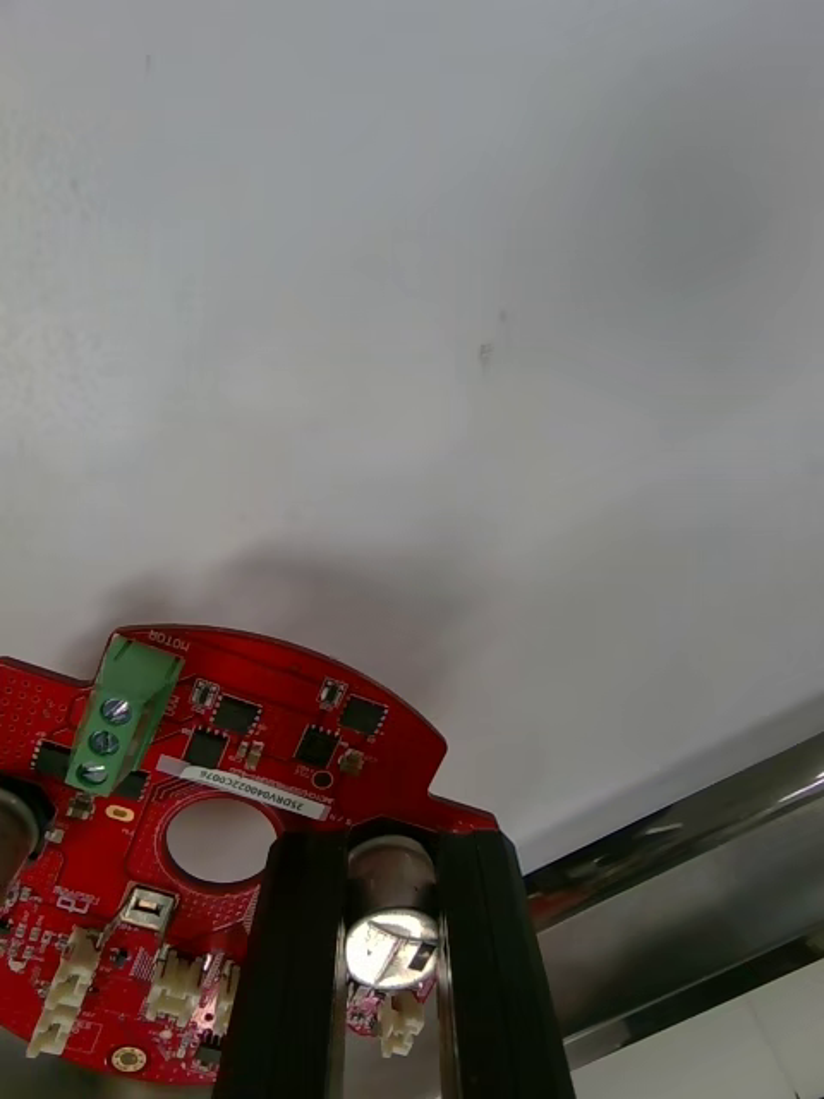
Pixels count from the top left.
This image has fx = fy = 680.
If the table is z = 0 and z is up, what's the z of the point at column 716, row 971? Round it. 3 cm
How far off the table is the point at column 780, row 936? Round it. 3 cm
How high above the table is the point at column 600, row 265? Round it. 0 cm
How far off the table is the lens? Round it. 11 cm
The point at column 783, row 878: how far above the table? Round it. 2 cm
